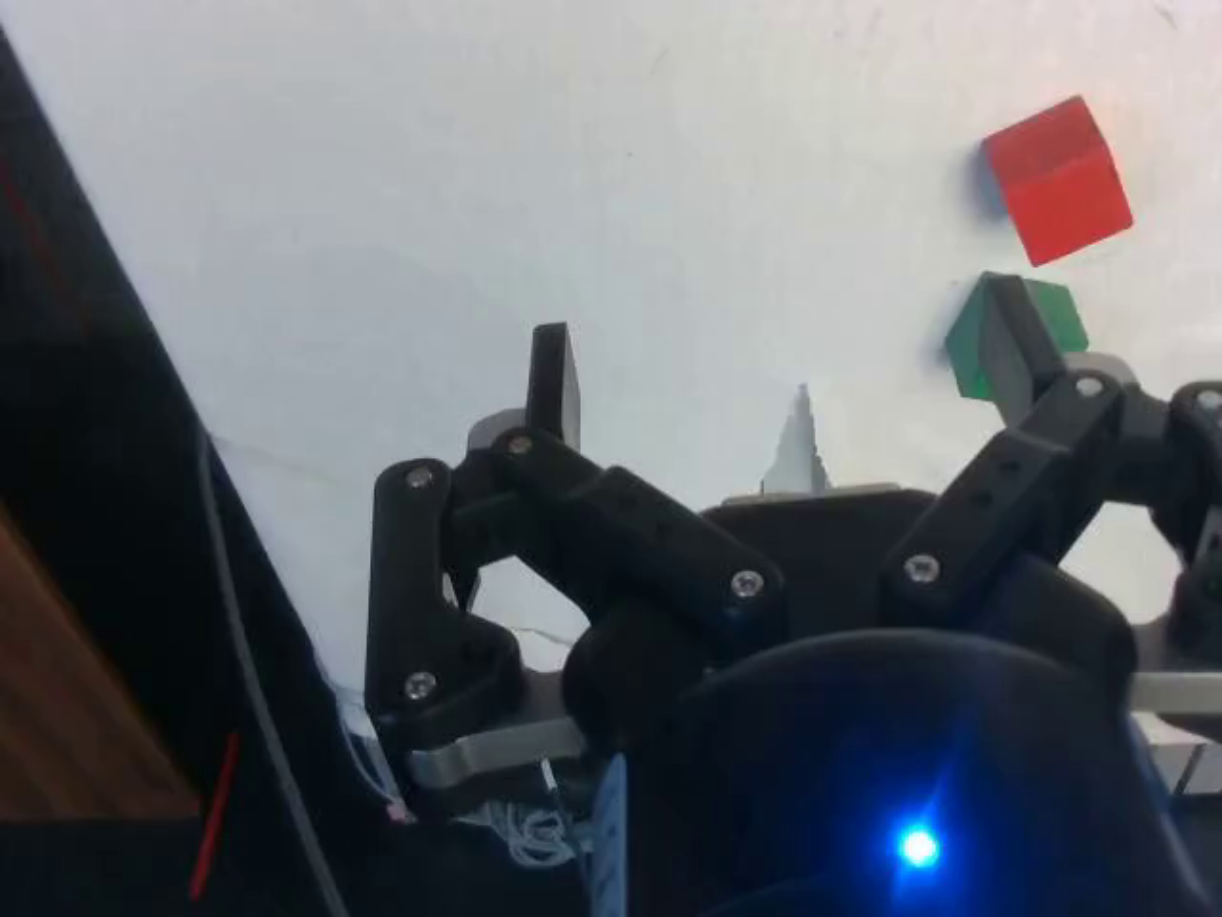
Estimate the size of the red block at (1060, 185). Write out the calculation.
Actual size ≈ 6.6 cm
Edges: (1031, 117), (1086, 245)
Apparent size = √((1086 - 1031)² + (245 - 117)²) = 139 px
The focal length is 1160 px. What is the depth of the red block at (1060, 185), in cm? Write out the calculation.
Distance = focal length × actual size / apparent size = 1160 × 6.6 / 139 = 55.1 cm
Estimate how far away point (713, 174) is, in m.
0.586
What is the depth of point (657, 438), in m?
0.720
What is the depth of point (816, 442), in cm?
69.1
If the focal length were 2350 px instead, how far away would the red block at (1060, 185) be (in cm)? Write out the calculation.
Distance = focal length × actual size / apparent size = 2350 × 6.6 / 139 = 111.6 cm
